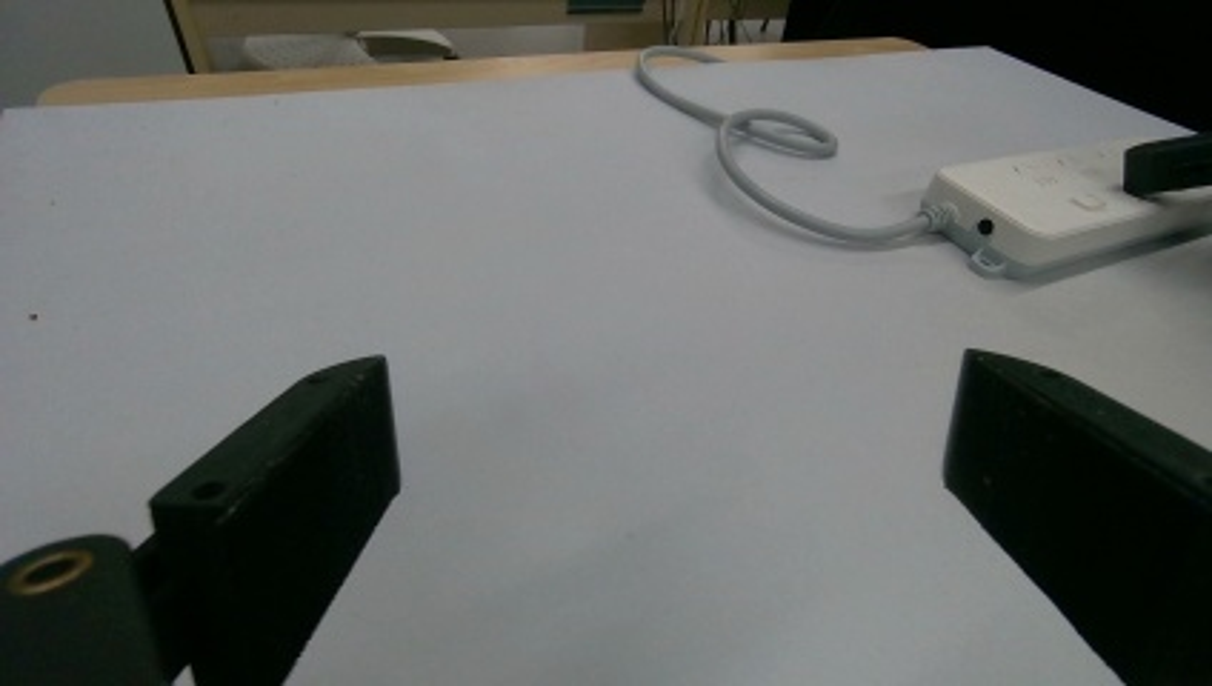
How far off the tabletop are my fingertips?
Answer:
about 7.8 centimeters
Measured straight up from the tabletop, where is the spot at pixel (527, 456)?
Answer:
about 0.0 centimeters
